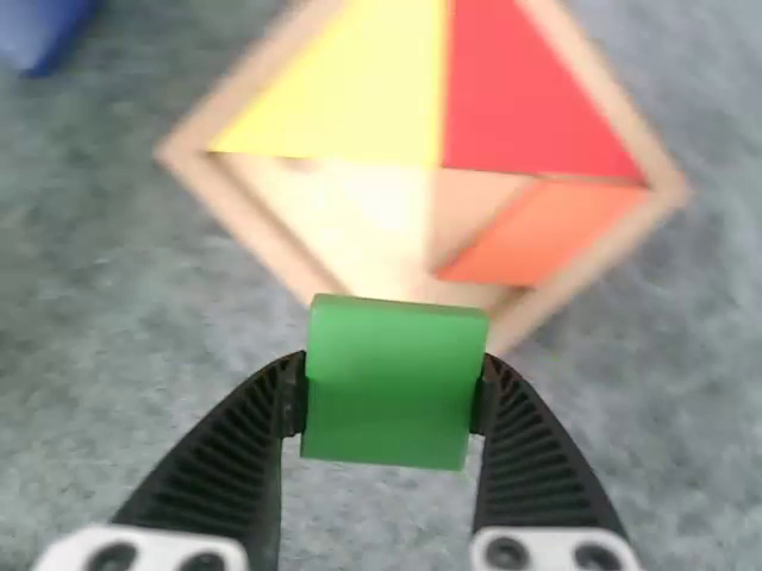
[request] For a 70 mm opening, is the green square at (393, 368) narrow enough? Return a boolean.
[reply] true
[request] Give the depth of the yellow triangle at (358, 98) relative to the camera.
[reply] roughly 173 mm
[request] Tell me the distance from the camera to the red triangle at (519, 112).
[reply] roughly 176 mm
